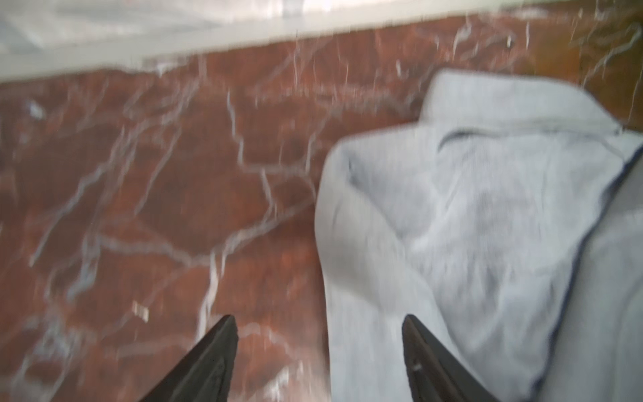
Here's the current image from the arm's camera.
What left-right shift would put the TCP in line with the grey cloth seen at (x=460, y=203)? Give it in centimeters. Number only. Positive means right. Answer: 10.0
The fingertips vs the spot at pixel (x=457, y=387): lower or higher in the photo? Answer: higher
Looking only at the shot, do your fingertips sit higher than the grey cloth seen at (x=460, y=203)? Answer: no
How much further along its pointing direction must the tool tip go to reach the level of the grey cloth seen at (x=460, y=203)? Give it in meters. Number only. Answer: 0.077
